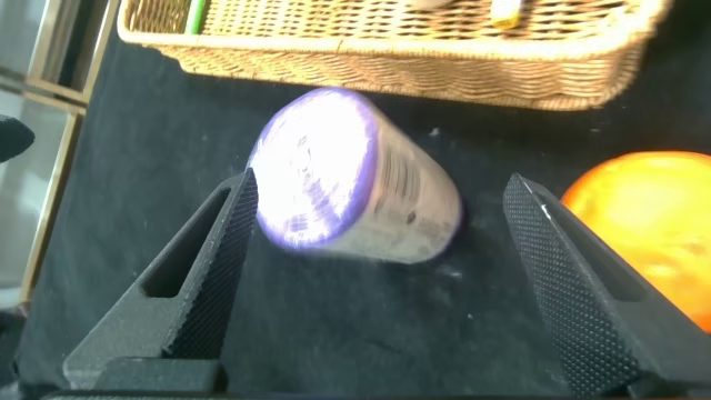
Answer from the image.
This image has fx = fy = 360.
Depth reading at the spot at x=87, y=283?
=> 41.7 centimeters.
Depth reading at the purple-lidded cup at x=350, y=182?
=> 12.7 centimeters.
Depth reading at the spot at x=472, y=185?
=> 21.9 centimeters.
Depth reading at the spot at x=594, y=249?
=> 9.4 centimeters.
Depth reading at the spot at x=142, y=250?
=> 37.3 centimeters.
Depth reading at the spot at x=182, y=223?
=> 34.6 centimeters.
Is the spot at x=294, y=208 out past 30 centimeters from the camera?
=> No.
